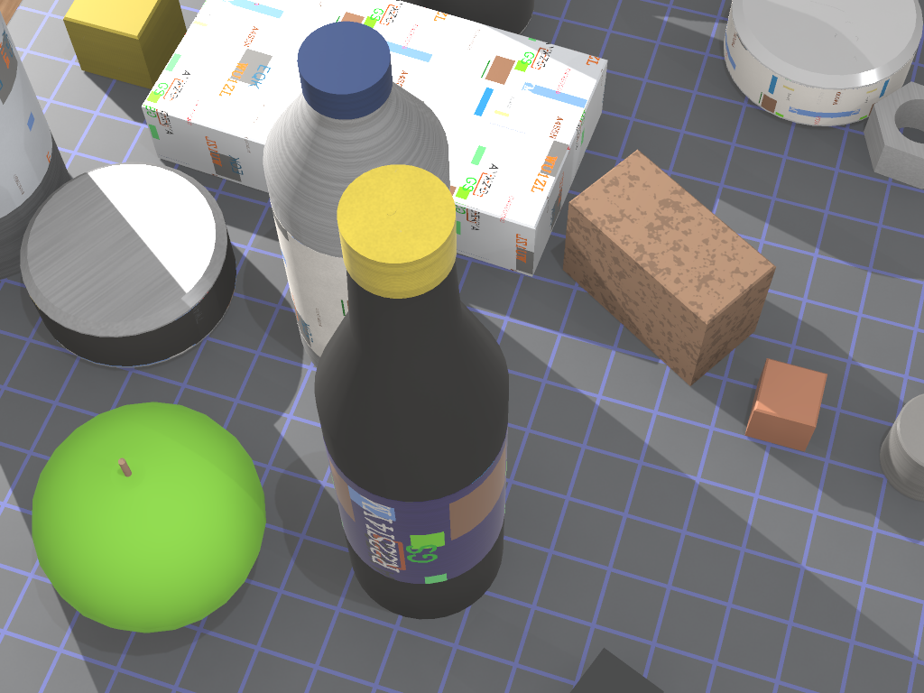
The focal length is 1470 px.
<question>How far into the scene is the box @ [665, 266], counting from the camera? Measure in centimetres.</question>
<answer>57.0 cm</answer>
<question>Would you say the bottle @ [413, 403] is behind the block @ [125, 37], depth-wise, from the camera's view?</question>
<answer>no</answer>
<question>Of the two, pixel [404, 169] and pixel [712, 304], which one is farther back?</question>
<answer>pixel [712, 304]</answer>
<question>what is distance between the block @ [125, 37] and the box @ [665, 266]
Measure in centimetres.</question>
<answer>26.5 cm</answer>
